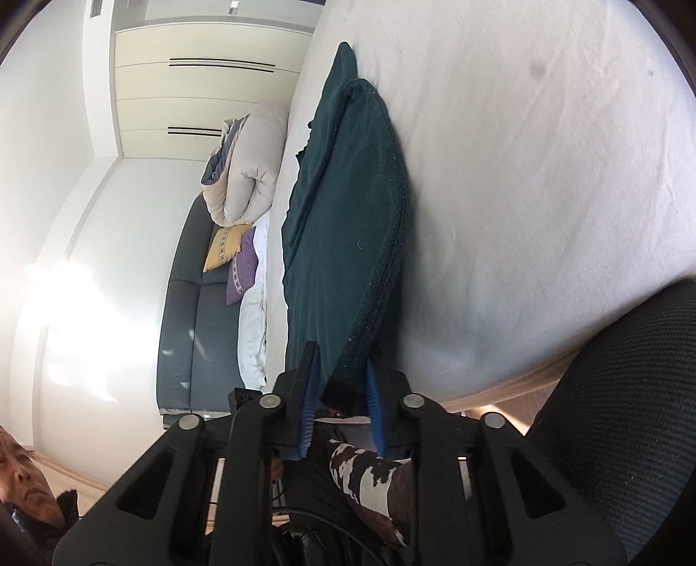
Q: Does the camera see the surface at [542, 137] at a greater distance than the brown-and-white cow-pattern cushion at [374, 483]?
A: No.
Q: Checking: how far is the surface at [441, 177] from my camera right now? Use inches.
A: 5.0
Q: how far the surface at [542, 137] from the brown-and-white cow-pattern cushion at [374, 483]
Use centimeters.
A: 36.6
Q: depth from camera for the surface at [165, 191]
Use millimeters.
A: 2331
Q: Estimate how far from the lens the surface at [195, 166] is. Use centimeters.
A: 260.6
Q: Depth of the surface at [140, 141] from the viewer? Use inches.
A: 86.4
